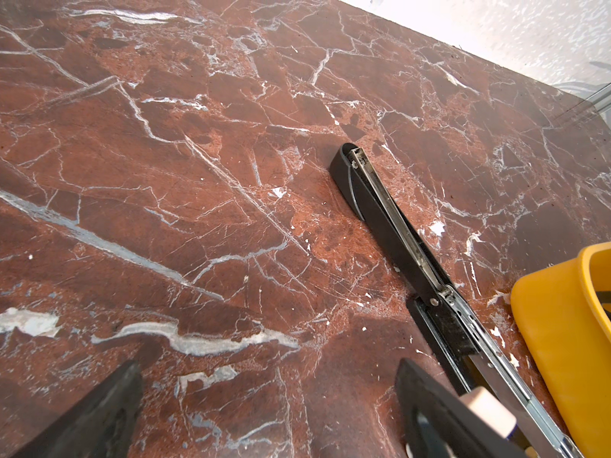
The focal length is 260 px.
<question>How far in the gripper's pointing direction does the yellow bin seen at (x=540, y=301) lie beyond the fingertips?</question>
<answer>approx. 10.7 cm</answer>
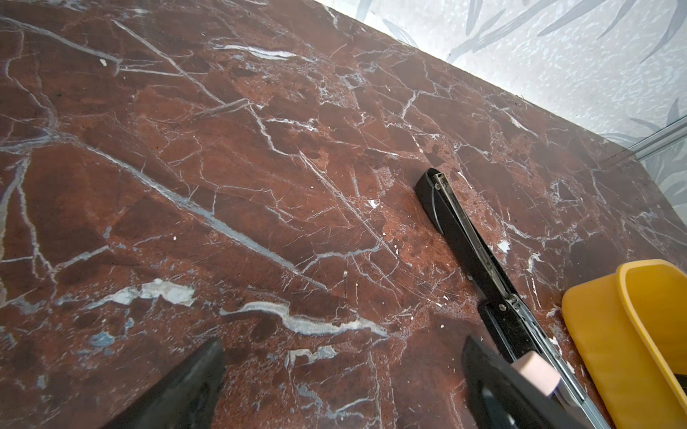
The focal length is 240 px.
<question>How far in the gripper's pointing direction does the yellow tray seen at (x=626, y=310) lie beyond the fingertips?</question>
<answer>approx. 8.8 cm</answer>
